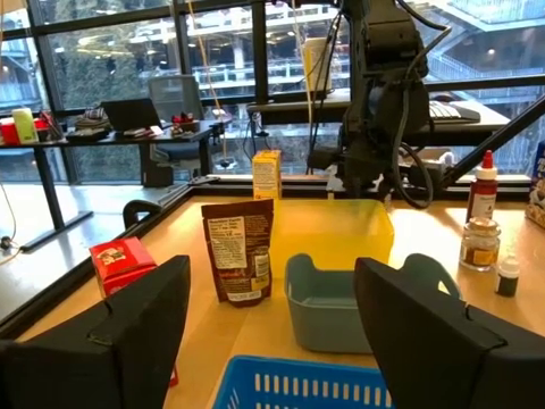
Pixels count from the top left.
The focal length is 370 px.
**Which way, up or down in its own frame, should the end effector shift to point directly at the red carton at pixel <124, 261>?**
To aim directly at the red carton at pixel <124, 261>, the end effector must shift, in its own frame, down.

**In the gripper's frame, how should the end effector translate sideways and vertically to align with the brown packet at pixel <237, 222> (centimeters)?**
Go 1.1 centimeters to the left and 9.6 centimeters down.

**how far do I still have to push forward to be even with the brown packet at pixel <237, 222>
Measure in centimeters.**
27.7 centimeters more.

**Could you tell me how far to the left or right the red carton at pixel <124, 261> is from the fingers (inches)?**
Just about 3.9 inches to the left.

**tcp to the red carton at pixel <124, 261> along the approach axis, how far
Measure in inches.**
6.4 inches from the fingertips.

